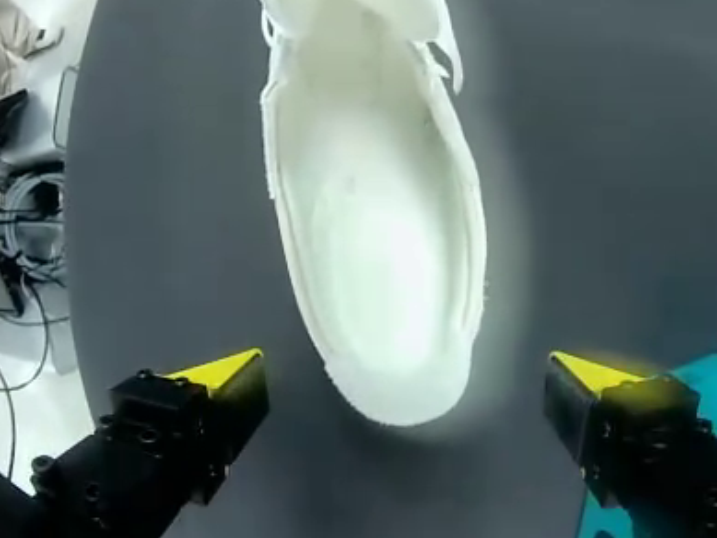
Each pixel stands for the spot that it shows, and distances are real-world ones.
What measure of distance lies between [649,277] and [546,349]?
0.096 m

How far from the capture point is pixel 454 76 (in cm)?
21.8

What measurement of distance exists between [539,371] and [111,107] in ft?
1.191

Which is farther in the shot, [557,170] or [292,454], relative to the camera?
[292,454]

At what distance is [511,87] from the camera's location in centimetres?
21.9

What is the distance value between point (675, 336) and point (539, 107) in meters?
0.206

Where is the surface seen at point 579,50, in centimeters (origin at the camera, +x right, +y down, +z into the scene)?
(15.6, -15.4, 21.3)

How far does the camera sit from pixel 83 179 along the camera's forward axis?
24.4 centimetres

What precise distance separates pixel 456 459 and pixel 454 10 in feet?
1.017

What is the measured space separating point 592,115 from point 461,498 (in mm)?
290

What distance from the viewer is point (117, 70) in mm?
236

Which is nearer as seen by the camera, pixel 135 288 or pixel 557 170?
pixel 557 170

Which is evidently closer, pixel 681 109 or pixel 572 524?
pixel 681 109

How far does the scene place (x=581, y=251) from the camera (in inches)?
8.82

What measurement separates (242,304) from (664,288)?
296 millimetres

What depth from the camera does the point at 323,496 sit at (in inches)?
9.79

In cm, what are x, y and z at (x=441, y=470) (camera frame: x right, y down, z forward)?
(5.2, 14.2, 24.1)

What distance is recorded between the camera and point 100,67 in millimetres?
237

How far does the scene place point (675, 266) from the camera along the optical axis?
0.219 meters

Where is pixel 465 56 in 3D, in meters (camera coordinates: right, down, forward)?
(0.067, -0.138, 0.219)

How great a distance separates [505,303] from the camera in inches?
9.05
